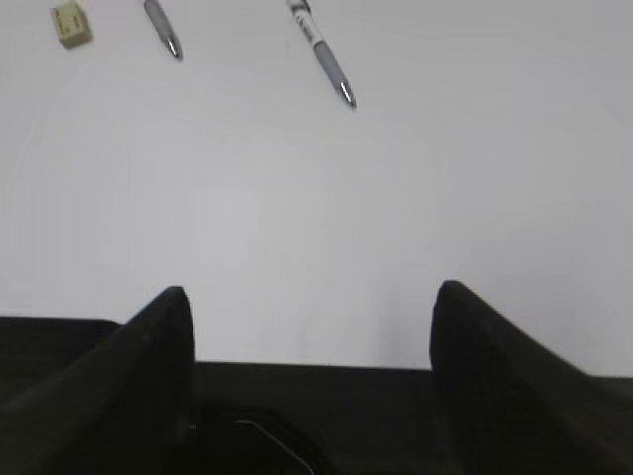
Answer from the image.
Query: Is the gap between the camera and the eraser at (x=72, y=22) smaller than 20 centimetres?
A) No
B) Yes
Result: A
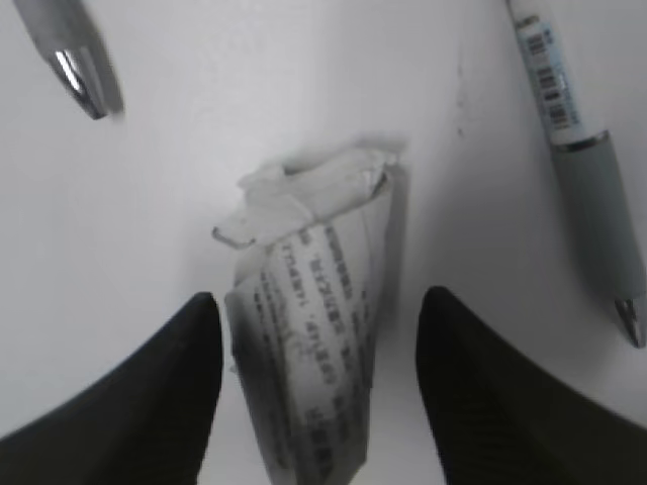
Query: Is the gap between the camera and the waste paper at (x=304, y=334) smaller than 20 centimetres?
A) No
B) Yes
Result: B
